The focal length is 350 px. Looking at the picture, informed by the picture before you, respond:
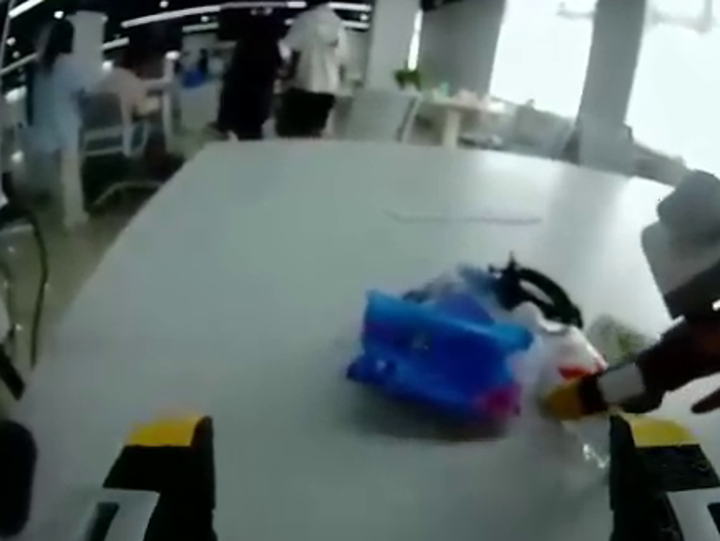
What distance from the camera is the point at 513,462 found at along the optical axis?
0.674ft

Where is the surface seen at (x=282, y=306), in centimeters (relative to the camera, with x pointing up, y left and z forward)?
(-3.5, 7.8, 34.9)

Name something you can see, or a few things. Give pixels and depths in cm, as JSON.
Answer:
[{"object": "white table", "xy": [312, 231], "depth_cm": 49.4}]

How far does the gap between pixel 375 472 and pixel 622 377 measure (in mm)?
167

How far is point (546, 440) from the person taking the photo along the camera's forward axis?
0.715ft

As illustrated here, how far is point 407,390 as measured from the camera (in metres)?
0.222

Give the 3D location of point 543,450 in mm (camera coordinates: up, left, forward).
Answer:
(-136, -132, 211)

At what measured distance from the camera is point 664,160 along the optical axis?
1.767 meters

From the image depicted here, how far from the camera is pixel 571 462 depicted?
0.199 m

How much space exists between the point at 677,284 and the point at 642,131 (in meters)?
2.924

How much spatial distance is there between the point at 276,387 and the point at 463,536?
0.175 m

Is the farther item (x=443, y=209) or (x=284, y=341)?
(x=443, y=209)

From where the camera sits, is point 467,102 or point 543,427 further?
point 467,102

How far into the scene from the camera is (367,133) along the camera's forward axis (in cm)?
165.6

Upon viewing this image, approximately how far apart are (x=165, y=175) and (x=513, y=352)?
315.6cm

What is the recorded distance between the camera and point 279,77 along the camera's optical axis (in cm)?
231.2

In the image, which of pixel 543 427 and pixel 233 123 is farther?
pixel 233 123

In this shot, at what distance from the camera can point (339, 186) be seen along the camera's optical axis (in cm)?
66.4
